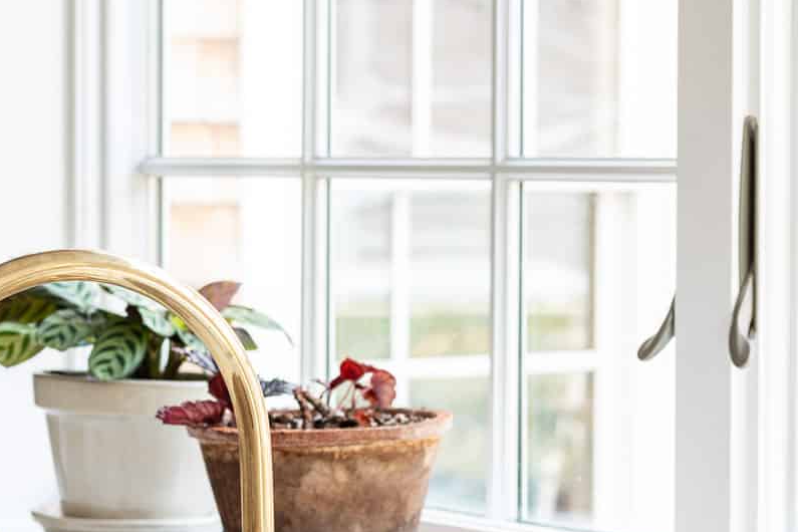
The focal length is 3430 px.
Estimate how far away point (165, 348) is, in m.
2.393
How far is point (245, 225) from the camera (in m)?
2.587
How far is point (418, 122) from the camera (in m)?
3.104
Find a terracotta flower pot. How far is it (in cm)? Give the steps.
Location: (332, 487)
Edge pixels: (213, 491), (429, 483)
Span in pixels = √((429 − 213)² + (491 − 483)²) = 216 px
Real span ≈ 13.8 cm
Depth = focal length × real span / span in pixels = 3430 × 13.8 / 216 = 219.1 cm
